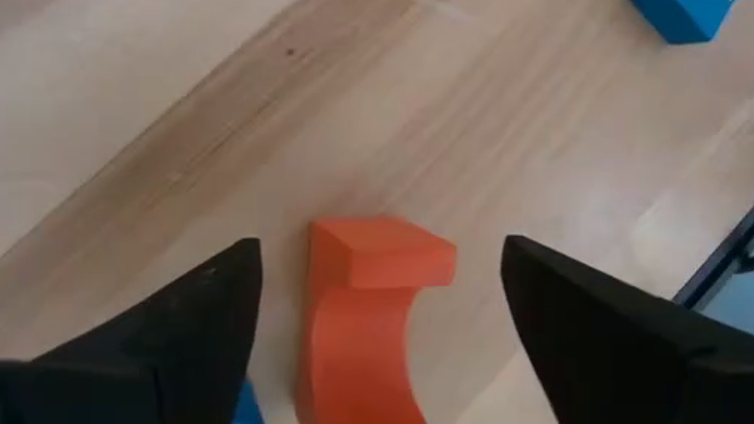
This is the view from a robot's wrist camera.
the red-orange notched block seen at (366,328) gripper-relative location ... 1 mm left, 30 mm down, 15 mm forward
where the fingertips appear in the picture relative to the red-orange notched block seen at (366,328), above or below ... above
